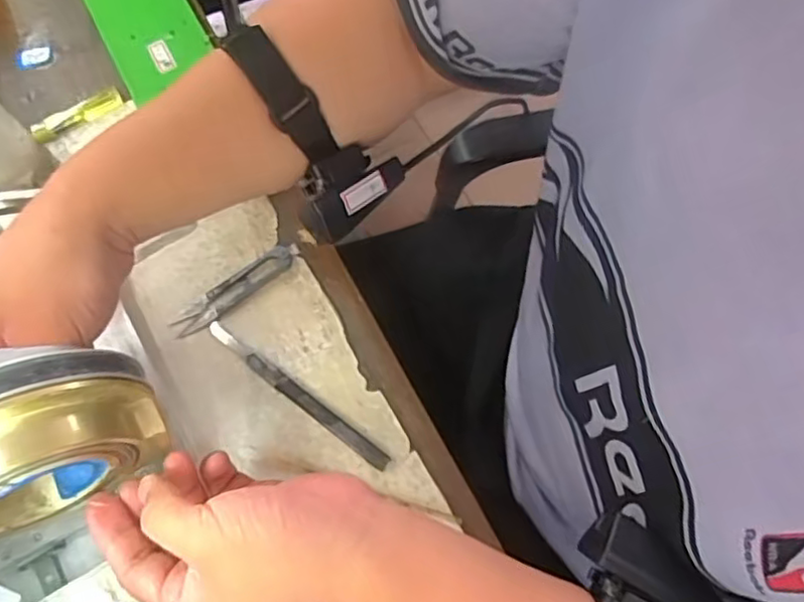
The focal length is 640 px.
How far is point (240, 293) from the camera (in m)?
0.479
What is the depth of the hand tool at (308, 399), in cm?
45.1
